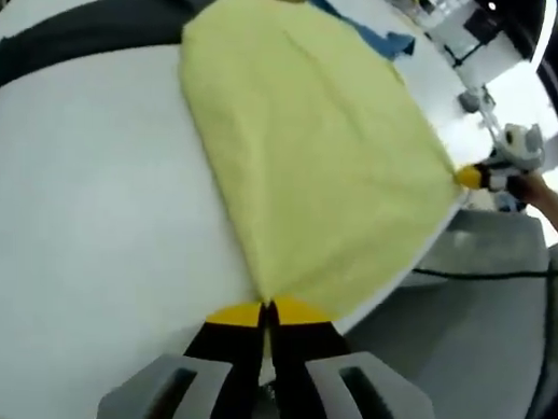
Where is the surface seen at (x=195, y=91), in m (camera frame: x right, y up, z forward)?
(-0.057, 0.083, 0.137)

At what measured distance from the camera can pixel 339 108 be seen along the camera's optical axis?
0.20 metres

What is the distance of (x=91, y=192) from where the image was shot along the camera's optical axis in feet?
0.31

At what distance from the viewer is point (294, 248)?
14.0 centimetres

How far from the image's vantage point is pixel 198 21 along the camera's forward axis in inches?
6.07

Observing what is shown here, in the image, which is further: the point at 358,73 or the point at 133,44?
the point at 358,73

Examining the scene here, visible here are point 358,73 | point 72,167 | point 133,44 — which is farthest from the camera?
point 358,73

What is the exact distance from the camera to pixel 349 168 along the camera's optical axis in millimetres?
181

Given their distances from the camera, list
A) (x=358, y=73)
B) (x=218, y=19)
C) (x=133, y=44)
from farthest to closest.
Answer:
1. (x=358, y=73)
2. (x=218, y=19)
3. (x=133, y=44)

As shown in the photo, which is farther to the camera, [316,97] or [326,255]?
[316,97]

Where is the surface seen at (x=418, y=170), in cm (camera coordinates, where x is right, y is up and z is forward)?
(17.1, 4.5, 24.0)

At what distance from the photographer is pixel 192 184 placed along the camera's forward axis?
124 millimetres

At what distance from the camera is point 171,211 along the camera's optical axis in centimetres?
11.5

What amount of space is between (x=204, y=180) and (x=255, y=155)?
0.04 m

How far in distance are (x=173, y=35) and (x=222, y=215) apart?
0.17m

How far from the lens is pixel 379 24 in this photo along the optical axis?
1.483 feet

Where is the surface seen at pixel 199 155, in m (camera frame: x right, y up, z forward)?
(-0.048, 0.032, 0.130)

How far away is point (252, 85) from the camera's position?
158mm

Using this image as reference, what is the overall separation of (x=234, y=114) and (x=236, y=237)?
0.08 metres

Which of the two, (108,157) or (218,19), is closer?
(108,157)

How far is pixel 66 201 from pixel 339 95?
0.804 feet

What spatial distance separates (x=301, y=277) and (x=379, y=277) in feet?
0.25

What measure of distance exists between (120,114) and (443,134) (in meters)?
0.51
